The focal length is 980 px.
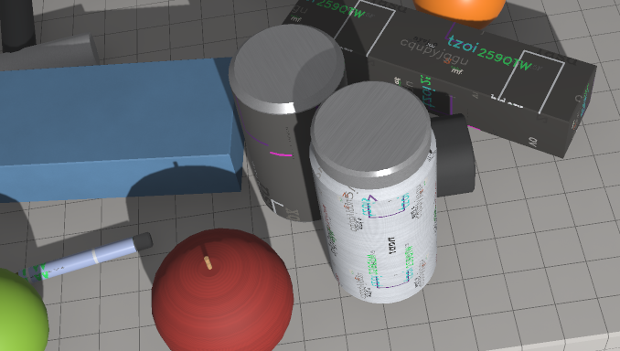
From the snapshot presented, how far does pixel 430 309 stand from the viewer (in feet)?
1.924

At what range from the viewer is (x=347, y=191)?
494 mm

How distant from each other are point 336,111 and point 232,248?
10.0 cm

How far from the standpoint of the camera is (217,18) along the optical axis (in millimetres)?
741

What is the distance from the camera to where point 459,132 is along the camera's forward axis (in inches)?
23.67

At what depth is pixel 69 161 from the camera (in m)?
0.625

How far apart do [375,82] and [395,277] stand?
11.9cm

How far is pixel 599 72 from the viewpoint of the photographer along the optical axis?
0.672 meters

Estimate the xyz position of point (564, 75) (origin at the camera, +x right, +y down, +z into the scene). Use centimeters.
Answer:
(16.2, -6.4, 62.4)

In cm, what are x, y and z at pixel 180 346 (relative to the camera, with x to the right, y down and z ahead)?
(-7.1, 9.4, 53.7)

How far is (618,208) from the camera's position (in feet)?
2.003

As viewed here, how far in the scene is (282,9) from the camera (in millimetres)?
738

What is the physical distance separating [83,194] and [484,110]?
27.1 centimetres

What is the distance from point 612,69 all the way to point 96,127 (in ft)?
1.152

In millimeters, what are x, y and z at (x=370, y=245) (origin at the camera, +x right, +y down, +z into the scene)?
(33, 38, 529)

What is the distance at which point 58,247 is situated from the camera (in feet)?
2.102

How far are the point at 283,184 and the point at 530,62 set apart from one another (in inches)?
7.17
